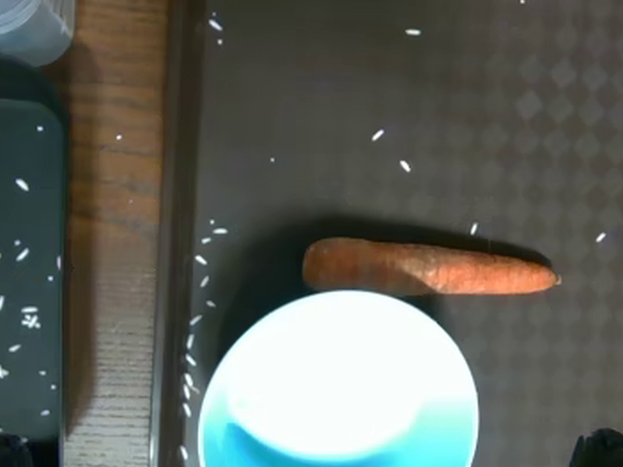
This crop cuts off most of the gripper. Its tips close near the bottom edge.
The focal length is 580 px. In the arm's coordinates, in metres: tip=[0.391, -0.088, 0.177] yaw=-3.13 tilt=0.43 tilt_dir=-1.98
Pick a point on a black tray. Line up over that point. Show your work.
Black tray: at (469, 94)
Where the gripper would land: (227, 307)
Offset right in the picture ≈ 0.118 m
Offset up in the picture ≈ 0.105 m
Picture right, in the arm's axes = (cos(yaw), sin(yaw)) = (cos(-3.13), sin(-3.13)) = (-1.000, -0.012)
Picture up, in the arm's axes = (-sin(yaw), cos(yaw)) = (0.012, -1.000)
Move = offset right × picture right + offset up × picture up = 0.118 × (-1.000, -0.012) + 0.105 × (0.012, -1.000) = (-0.117, -0.106) m
Goal = tip + move = (0.391, -0.088) + (-0.117, -0.106) = (0.274, -0.194) m
Length of the move = √((-0.117)² + (-0.106)²) = 0.158 m
Lined up to begin with (within 0.02 m)? 0.158 ≥ 0.02, so no
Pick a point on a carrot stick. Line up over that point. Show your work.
Carrot stick: at (349, 262)
Where the gripper would land: (227, 307)
Offset right in the picture ≈ 0.058 m
Offset up in the picture ≈ 0.021 m
Picture right, in the arm's axes = (cos(yaw), sin(yaw)) = (cos(-3.13), sin(-3.13)) = (-1.000, -0.012)
Picture up, in the arm's axes = (-sin(yaw), cos(yaw)) = (0.012, -1.000)
Move = offset right × picture right + offset up × picture up = 0.058 × (-1.000, -0.012) + 0.021 × (0.012, -1.000) = (-0.058, -0.022) m
Goal = tip + move = (0.391, -0.088) + (-0.058, -0.022) = (0.333, -0.110) m
Length of the move = √((-0.058)² + (-0.022)²) = 0.062 m
Lined up to begin with (within 0.02 m)? 0.062 ≥ 0.02, so no
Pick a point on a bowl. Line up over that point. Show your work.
Bowl: at (337, 428)
Where the gripper would land: (227, 307)
Offset right in the picture ≈ 0.054 m
Offset up in the picture ≈ -0.061 m
Picture right, in the arm's axes = (cos(yaw), sin(yaw)) = (cos(-3.13), sin(-3.13)) = (-1.000, -0.012)
Picture up, in the arm's axes = (-sin(yaw), cos(yaw)) = (0.012, -1.000)
Move = offset right × picture right + offset up × picture up = 0.054 × (-1.000, -0.012) + (-0.061) × (0.012, -1.000) = (-0.055, 0.060) m
Goal = tip + move = (0.391, -0.088) + (-0.055, 0.060) = (0.336, -0.028) m
Length of the move = √((-0.055)² + 0.060²) = 0.081 m
Lined up to begin with (within 0.02 m)? 0.081 ≥ 0.02, so no
